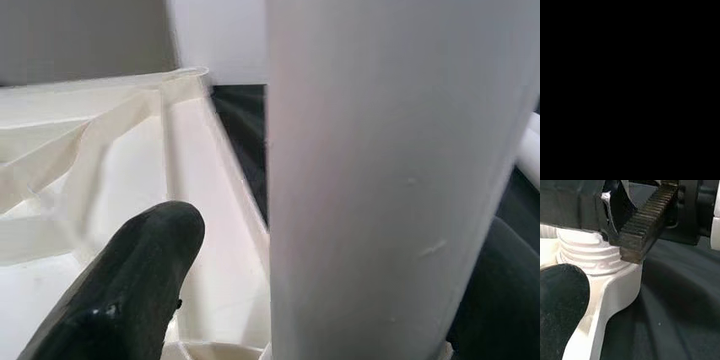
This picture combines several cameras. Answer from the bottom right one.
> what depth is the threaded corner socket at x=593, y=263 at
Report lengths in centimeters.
Roughly 17.7 centimeters.
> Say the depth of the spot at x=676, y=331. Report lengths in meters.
The depth is 0.211 meters.
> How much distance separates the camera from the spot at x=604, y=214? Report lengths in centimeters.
Around 10.4 centimeters.
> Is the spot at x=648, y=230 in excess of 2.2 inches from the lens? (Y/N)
Y
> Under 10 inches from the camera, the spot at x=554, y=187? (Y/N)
Y
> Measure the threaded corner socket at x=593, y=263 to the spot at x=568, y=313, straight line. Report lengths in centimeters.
The distance is about 9.3 centimeters.
